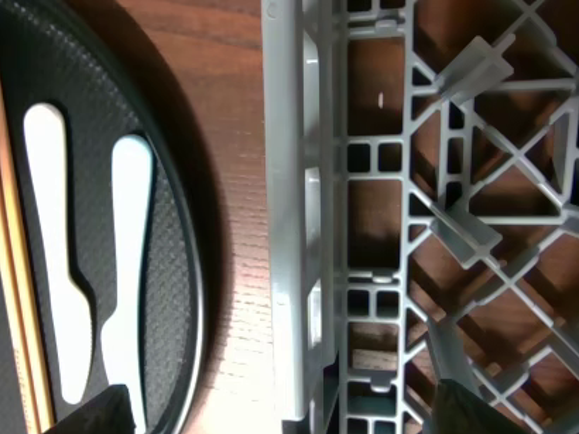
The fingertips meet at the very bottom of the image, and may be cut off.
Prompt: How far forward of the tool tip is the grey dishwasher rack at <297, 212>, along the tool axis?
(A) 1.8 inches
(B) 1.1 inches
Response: A

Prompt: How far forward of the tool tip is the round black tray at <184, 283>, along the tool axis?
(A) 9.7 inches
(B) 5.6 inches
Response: B

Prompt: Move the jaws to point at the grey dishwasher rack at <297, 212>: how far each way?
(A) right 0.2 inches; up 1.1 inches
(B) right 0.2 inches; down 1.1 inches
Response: A

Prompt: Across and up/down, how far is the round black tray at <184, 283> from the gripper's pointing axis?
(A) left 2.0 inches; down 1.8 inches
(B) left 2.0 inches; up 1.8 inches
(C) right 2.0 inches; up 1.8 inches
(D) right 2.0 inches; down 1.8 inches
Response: A

